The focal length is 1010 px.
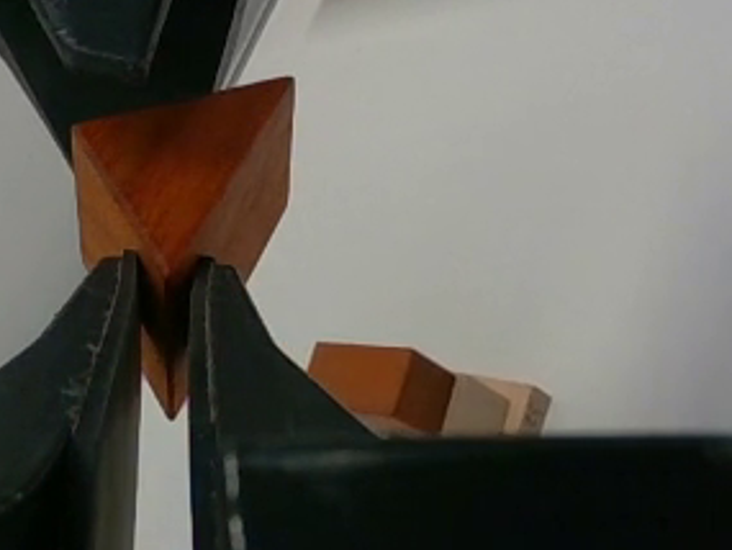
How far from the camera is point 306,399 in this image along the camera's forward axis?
95 mm

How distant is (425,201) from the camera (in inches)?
22.69

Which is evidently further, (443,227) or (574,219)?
(443,227)

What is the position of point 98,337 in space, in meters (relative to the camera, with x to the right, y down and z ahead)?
(-0.029, 0.007, 0.108)

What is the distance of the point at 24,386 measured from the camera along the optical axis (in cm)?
9.4

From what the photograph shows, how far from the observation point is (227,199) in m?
0.148

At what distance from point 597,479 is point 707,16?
503 mm

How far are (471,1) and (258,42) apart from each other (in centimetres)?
23.2

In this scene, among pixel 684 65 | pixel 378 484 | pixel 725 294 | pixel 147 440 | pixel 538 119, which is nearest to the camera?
pixel 378 484

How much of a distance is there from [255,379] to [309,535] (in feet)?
0.217

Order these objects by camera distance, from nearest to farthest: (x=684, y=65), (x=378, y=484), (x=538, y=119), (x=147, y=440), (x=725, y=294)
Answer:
(x=378, y=484)
(x=725, y=294)
(x=684, y=65)
(x=538, y=119)
(x=147, y=440)

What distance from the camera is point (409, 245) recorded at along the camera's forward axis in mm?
568

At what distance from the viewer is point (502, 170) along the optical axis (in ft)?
1.787

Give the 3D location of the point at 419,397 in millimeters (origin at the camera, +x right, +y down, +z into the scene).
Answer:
(21, 49, 427)

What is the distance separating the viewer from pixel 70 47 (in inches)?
5.44

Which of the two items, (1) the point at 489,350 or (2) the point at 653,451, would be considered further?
(1) the point at 489,350

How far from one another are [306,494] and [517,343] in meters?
0.457

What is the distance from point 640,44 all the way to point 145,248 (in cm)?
43.0

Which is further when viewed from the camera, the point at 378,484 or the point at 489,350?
the point at 489,350

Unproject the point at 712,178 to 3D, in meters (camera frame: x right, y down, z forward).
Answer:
(0.147, -0.043, 0.455)

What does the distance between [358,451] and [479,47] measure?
0.589m

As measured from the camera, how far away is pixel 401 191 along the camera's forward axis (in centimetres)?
59.2

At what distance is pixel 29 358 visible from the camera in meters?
0.102
